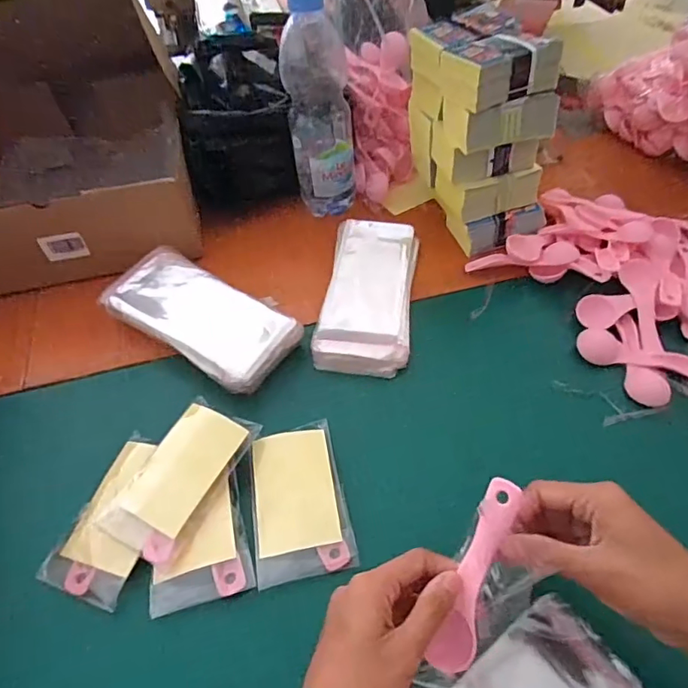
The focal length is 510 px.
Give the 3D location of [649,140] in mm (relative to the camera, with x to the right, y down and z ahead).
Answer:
(397, -265, 649)

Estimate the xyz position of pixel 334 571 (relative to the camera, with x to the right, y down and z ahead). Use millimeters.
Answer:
(-6, 160, 365)

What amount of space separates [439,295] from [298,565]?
11.83 inches

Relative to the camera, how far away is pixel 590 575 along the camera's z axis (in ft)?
0.895

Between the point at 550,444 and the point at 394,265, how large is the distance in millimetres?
226

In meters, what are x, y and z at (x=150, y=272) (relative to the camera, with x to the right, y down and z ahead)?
(-0.191, -0.071, 0.513)

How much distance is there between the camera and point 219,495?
1.268 feet

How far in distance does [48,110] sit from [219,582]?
2.049 feet

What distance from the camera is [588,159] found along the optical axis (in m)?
0.667

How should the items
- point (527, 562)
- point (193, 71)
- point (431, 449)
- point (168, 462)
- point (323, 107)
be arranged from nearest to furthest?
point (527, 562), point (168, 462), point (431, 449), point (323, 107), point (193, 71)

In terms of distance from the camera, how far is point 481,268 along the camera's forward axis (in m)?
0.542

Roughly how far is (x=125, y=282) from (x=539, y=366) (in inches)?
16.00

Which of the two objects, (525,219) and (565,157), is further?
(565,157)

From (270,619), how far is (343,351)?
21.9 centimetres

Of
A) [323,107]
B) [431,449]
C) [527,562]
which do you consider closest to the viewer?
[527,562]

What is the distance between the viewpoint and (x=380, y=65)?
60.7 centimetres

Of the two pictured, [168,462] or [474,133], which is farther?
[474,133]

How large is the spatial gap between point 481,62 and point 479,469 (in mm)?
351

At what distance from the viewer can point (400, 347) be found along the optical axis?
46.8cm

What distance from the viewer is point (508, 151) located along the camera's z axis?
20.07 inches

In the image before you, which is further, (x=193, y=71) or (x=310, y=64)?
(x=193, y=71)

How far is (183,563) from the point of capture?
1.188 feet

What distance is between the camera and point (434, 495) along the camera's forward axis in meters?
0.424
